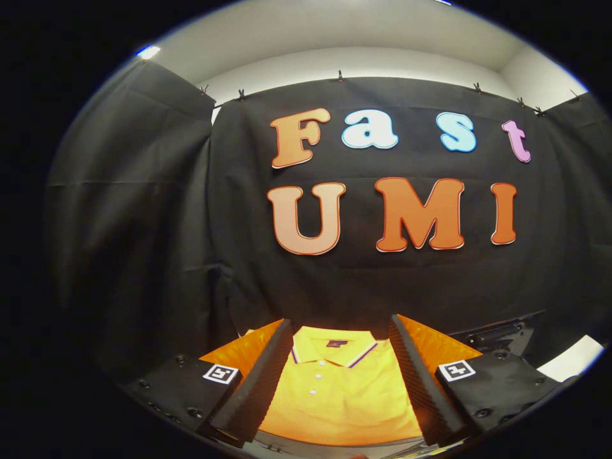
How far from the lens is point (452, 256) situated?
67.3cm

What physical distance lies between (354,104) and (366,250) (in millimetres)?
798

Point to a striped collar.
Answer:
(363, 354)

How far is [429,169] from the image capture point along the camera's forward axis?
71.1 centimetres

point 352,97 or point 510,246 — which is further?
point 352,97

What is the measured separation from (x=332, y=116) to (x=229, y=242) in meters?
0.816

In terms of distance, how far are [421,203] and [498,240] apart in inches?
17.69

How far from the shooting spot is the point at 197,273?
756 millimetres

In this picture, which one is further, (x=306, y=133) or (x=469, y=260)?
(x=306, y=133)

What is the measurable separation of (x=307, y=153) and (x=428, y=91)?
802 millimetres

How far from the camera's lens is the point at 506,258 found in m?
0.592

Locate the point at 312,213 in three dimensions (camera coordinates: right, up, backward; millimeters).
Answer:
(26, 73, -833)

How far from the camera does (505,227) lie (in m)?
0.601

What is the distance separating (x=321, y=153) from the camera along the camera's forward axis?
2.723ft

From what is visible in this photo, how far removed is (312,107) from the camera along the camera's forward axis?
2.795 ft

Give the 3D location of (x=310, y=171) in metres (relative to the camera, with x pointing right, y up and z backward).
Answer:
(0.011, 0.282, -0.838)

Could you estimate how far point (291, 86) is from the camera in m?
0.891
